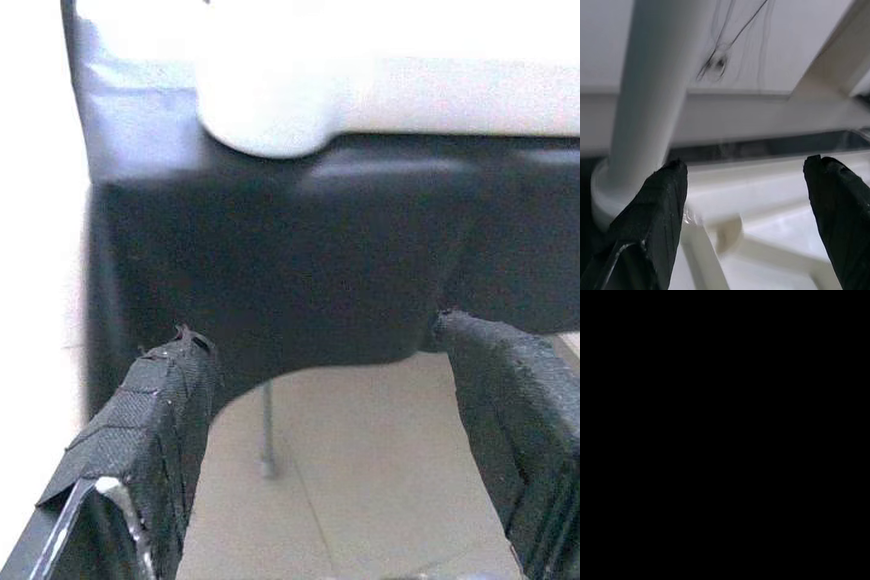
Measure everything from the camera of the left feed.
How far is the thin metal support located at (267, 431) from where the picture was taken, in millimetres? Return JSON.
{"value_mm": 863}
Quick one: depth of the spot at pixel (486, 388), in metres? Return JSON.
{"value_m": 0.083}
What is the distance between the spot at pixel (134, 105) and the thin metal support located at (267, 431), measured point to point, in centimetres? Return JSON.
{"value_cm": 70.7}
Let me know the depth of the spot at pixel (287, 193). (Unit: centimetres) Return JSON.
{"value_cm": 22.5}
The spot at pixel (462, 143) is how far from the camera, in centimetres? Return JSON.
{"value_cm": 25.5}
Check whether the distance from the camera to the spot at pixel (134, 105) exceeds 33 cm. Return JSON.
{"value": false}
